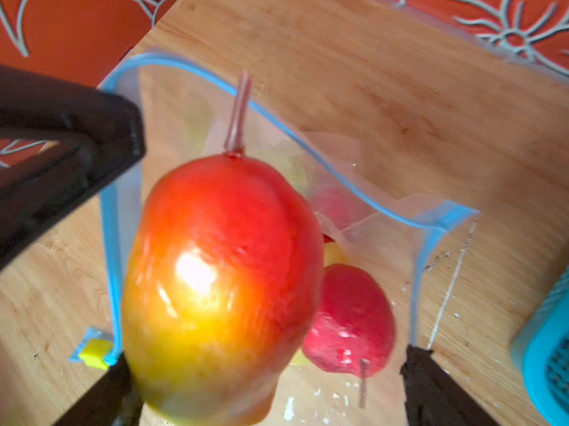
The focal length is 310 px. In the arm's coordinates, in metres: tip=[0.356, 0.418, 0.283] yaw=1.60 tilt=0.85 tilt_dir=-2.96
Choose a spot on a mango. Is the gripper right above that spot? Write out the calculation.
Mango: at (221, 290)
Spot straight below the gripper: (270, 364)
Gap right in the image ≈ -0.004 m
Gap up in the image ≈ 0.017 m
Image right, in the arm's axes = (cos(yaw), sin(yaw)) = (cos(1.60), sin(1.60)) = (-0.029, 1.000)
Image up, in the arm's axes = (-sin(yaw), cos(yaw)) = (-1.000, -0.029)
Move = gap right × image right + gap up × image up = -0.004 × (-0.029, 1.000) + 0.017 × (-1.000, -0.029) = (-0.017, -0.004) m
Target = tip + move = (0.356, 0.418) + (-0.017, -0.004) = (0.339, 0.414) m
Length of the move = √((-0.017)² + (-0.004)²) = 0.017 m
Lined up (within 0.02 m)? 0.017 < 0.02, so yes
